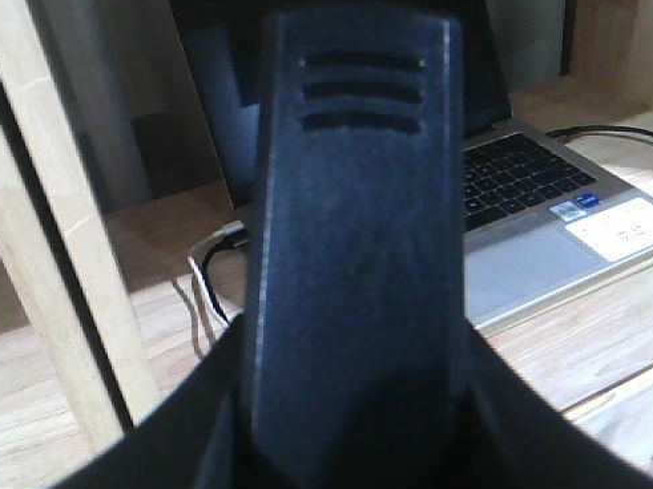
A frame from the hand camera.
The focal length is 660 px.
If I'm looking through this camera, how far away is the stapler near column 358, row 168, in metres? 0.093
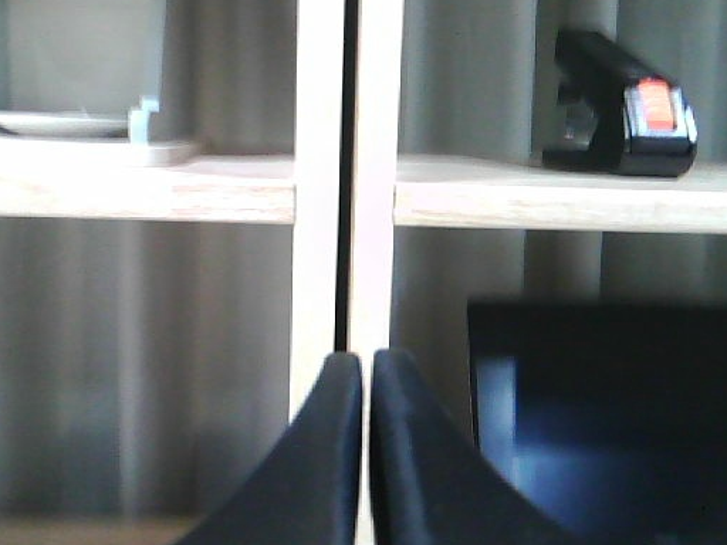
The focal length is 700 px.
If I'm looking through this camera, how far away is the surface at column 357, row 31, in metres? 0.277
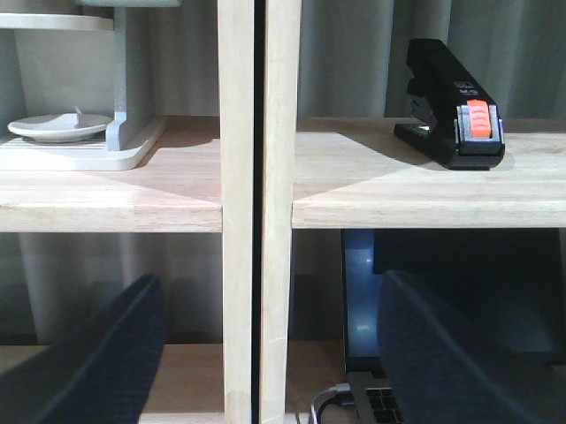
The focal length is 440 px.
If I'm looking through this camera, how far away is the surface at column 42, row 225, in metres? 0.257
